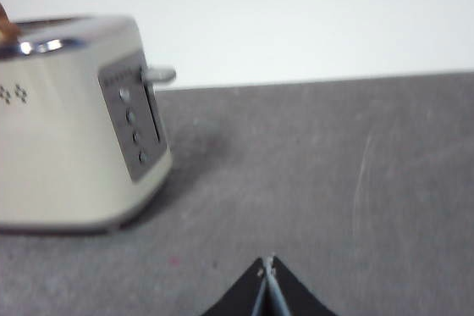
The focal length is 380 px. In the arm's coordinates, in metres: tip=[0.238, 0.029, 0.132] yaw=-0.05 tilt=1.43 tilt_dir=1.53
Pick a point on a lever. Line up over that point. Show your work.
Lever: pixel (160, 75)
Going straight down, the gripper lands: below the picture
Error right in the picture ≈ -0.101 m
Error up in the picture ≈ 0.272 m
Picture right, in the arm's axes = (cos(yaw), sin(yaw)) = (cos(-0.05), sin(-0.05)) = (0.999, -0.050)
Picture up, in the arm's axes = (-sin(yaw), cos(yaw)) = (0.050, 0.999)
Move = error right · picture right + error up · picture up = -0.101 · (0.999, -0.050) + 0.272 · (0.050, 0.999) = (-0.087, 0.277) m
Goal = tip + move = (0.238, 0.029) + (-0.087, 0.277) = (0.151, 0.306) m
Length of the move = √((-0.087)² + 0.277²) = 0.290 m
Already lined up (within 0.02 m)? 0.290 ≥ 0.02, so no
